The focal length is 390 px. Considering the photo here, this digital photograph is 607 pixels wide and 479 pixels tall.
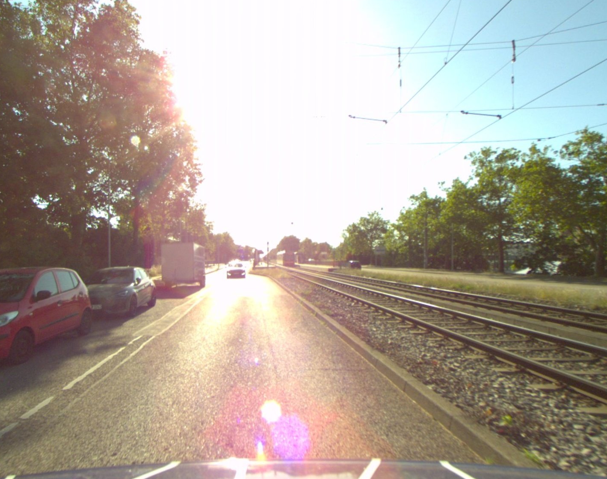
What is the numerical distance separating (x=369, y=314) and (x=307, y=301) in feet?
10.2

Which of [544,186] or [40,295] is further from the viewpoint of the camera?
[544,186]

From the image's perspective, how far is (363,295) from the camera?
675 inches

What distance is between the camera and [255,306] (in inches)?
541

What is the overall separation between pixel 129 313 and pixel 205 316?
217 cm

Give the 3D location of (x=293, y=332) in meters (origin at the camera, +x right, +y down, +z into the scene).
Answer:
(-0.31, 2.12, 8.78)

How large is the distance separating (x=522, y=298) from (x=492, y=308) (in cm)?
207

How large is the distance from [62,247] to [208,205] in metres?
26.5

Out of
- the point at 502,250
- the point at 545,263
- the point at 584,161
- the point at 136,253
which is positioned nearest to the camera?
the point at 136,253

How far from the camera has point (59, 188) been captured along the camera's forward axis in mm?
15044

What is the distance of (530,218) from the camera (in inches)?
1493

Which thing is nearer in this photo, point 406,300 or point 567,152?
point 406,300

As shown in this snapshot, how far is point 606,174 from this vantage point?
33.0 m

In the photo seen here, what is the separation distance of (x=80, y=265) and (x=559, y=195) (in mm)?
37495

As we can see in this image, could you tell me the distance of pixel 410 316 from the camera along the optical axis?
11263mm

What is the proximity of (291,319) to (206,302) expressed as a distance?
5.63 meters

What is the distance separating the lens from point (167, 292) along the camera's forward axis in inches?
812

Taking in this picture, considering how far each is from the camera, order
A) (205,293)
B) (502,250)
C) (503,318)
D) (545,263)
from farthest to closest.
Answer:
(502,250), (545,263), (205,293), (503,318)

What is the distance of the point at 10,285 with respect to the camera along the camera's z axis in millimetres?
6080

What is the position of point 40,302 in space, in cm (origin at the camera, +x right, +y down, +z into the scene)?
(-445, 106, 591)

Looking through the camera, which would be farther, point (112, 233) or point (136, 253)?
point (136, 253)

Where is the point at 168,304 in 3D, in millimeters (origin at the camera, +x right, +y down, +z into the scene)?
(-5358, 2556, 14391)

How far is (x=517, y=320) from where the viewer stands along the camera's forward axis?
10571 millimetres
